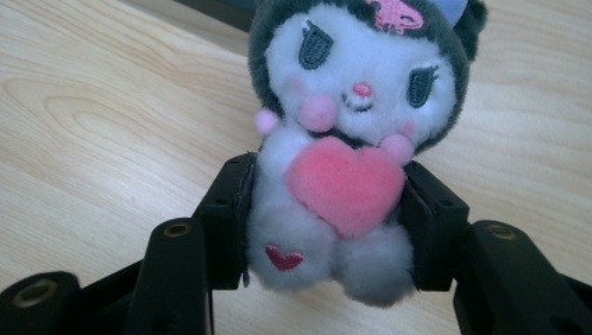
### Which is closer: the spot at x=349, y=57, the spot at x=197, y=88? Tell me briefly.
The spot at x=349, y=57.

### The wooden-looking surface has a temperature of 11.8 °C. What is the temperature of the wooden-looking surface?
11.8 °C

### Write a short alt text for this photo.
Plush character held in a robot gripper

### How far does the camera sit from the spot at x=345, y=38? Tell me briefly.
The depth is 6.9 cm.

### The plush toy at x=349, y=140 further away than the spot at x=171, y=53? Return a boolean.
false

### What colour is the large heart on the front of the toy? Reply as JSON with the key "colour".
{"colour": "pink"}

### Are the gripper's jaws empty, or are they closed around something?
The jaws are closed around a soft toy.

### Camera-to-spot at x=474, y=277 range? Tell me briefly.
Estimated at 6.5 cm.

